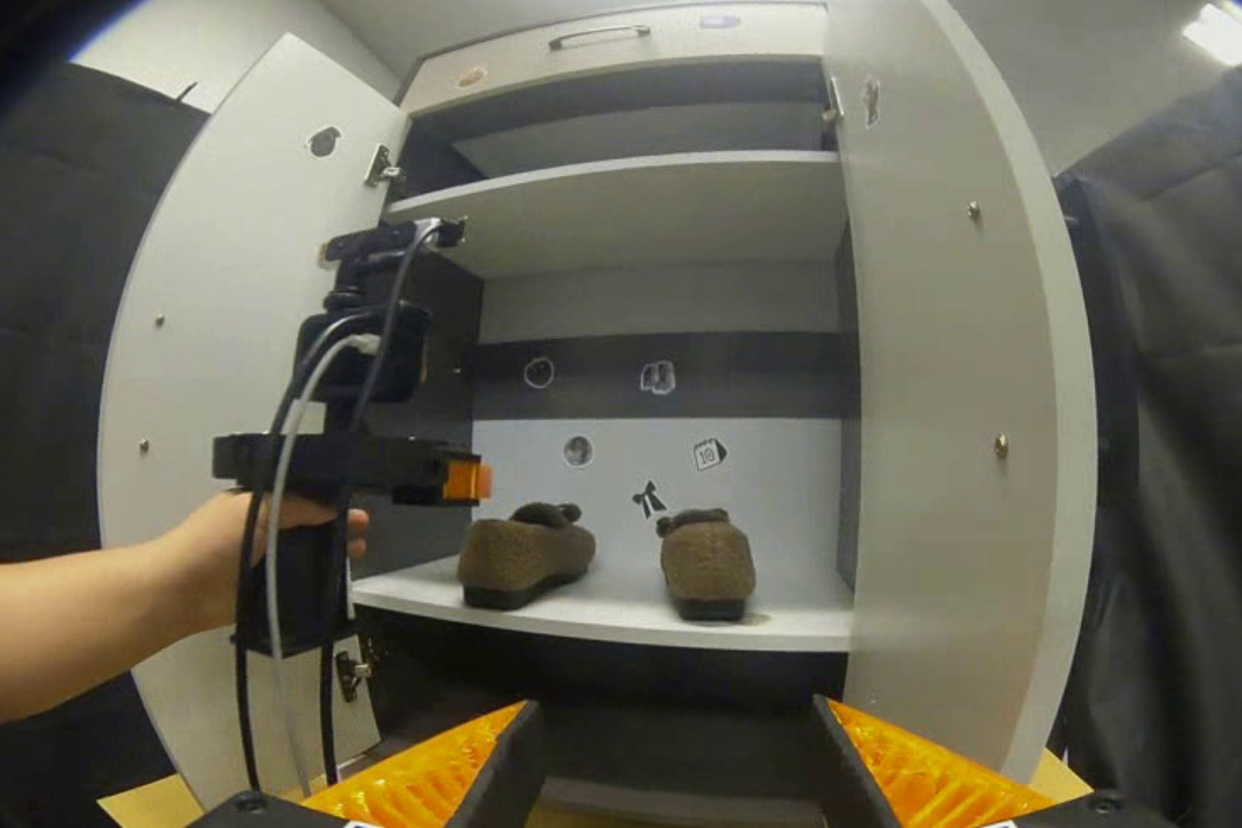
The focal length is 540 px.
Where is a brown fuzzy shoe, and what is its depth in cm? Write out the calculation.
Position in the image: (711, 576)
Edge pixels: (666, 574), (752, 557)
Span in pixels = sqrt((752 - 666)**2 + (574 - 557)**2) = 88 px
Real span ~ 7.1 cm
Depth = focal length * real span / span in pixels = 540 * 7.1 / 88 = 43.6 cm
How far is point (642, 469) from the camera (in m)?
0.677
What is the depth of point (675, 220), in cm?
52.7
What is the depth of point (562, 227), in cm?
53.3
